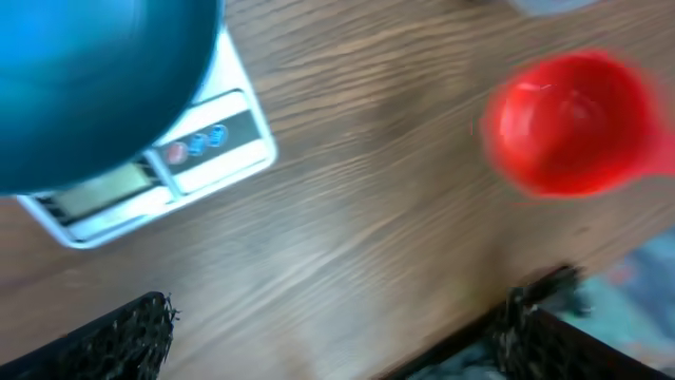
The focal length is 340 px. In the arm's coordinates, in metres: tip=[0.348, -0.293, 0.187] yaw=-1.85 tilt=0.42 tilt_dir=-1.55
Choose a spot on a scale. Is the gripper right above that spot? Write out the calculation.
Scale: at (216, 148)
Spot straight below the gripper: (241, 163)
Gap right in the image ≈ -0.016 m
Gap up in the image ≈ 0.012 m
Image right, in the arm's axes = (cos(yaw), sin(yaw)) = (cos(-1.85), sin(-1.85)) = (-0.276, -0.961)
Image up, in the arm's axes = (-sin(yaw), cos(yaw)) = (0.961, -0.276)
Move = gap right × image right + gap up × image up = -0.016 × (-0.276, -0.961) + 0.012 × (0.961, -0.276) = (0.016, 0.012) m
New position = tip + move = (0.348, -0.293) + (0.016, 0.012) = (0.364, -0.281) m
Distance to move = √(0.016² + 0.012²) = 0.02000 m
Lined up (within 0.02 m)? 0.02000 ≥ 0.02, so no
